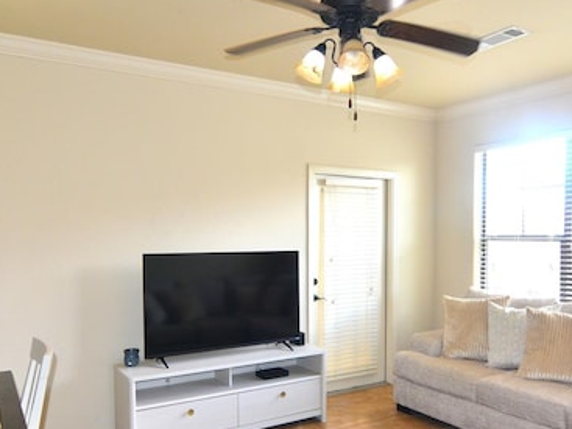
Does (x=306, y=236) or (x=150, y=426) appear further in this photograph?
(x=306, y=236)

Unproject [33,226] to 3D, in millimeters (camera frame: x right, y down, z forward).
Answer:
(-1666, 92, 3745)

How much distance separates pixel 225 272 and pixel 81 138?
4.46 feet

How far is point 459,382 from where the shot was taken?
3818 millimetres

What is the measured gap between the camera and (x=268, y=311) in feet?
14.0

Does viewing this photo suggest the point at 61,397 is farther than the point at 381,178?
No

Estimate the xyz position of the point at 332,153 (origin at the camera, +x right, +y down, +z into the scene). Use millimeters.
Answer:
(438, -551, 5003)

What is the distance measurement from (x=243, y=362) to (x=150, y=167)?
63.0 inches

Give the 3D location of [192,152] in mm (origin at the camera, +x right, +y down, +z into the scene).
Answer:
(-714, -475, 4318)

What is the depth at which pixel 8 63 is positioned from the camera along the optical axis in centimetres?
372

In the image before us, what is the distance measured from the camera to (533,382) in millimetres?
3473

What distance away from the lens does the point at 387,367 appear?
535cm

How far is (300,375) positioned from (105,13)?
2.88 m

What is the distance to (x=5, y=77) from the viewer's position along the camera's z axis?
12.2 ft

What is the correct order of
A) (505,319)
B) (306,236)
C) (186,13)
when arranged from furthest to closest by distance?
(306,236) > (505,319) > (186,13)

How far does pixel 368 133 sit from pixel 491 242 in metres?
1.58

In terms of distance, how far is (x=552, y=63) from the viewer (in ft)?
13.1

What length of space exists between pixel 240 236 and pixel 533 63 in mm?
2626

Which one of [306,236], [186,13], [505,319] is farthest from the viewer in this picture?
[306,236]

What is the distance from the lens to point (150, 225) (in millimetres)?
4125

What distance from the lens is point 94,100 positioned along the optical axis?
397 centimetres

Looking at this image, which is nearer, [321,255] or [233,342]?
[233,342]

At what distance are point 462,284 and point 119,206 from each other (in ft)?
10.8
